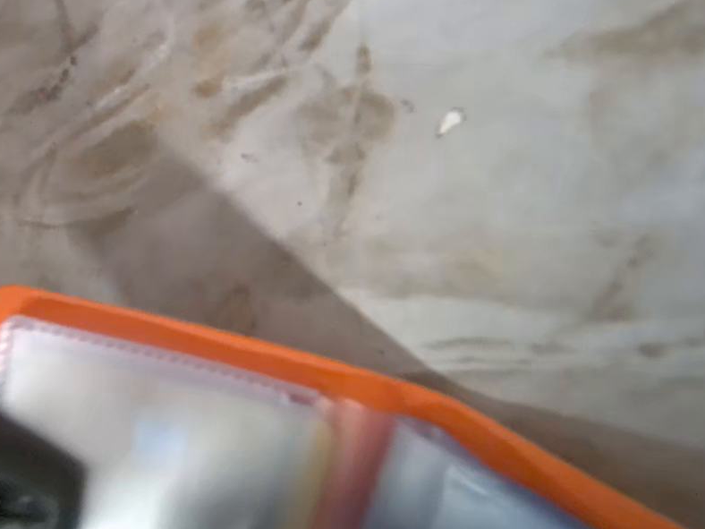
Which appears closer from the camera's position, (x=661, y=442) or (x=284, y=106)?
(x=661, y=442)

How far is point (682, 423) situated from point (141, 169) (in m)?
0.101

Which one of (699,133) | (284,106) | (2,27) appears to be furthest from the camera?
(2,27)

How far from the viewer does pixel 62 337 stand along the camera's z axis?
0.093 metres

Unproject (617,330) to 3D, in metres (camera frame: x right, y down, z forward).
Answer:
(0.034, 0.008, 0.095)

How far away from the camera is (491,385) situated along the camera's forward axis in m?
0.100

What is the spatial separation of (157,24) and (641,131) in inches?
3.57

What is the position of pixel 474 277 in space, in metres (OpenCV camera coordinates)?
(0.017, 0.002, 0.102)

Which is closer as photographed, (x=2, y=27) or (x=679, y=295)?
(x=679, y=295)

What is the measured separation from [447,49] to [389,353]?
4.6cm

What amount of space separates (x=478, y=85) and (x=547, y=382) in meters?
0.043

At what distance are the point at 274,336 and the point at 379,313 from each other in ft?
0.068

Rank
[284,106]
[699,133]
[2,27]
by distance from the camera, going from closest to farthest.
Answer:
[699,133], [284,106], [2,27]

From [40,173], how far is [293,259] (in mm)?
76

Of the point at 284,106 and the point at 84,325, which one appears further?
the point at 284,106

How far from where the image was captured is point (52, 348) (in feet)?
0.305

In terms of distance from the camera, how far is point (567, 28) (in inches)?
3.84

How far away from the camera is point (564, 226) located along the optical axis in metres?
0.097

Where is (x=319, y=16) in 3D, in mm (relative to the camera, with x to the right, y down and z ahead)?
(-7, -42, 112)

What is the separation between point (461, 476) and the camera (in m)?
0.092

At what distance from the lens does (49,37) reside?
140 mm

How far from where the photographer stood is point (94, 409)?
0.307ft

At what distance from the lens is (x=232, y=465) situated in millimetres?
94
